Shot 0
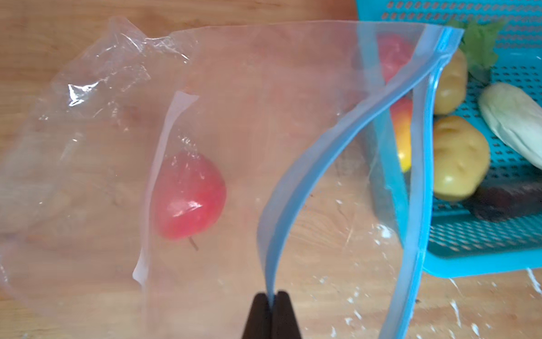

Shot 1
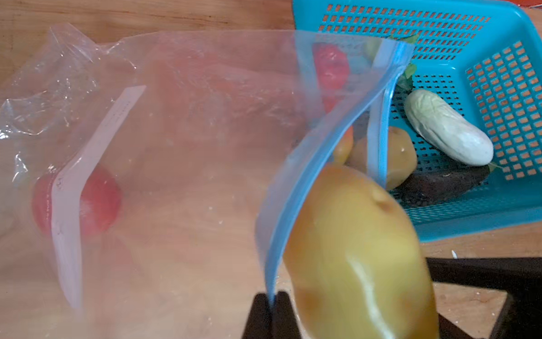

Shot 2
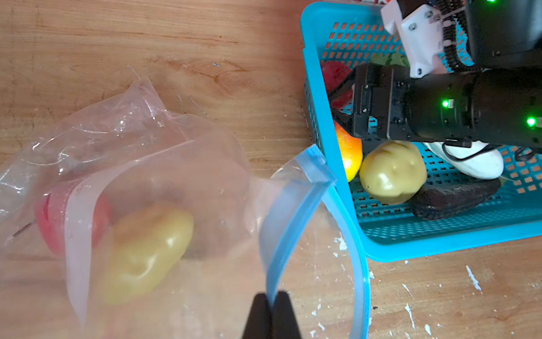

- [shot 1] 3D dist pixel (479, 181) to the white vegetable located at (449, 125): 0.083 meters
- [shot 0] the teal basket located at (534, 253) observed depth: 0.248 meters
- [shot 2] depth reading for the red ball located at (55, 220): 0.260 meters
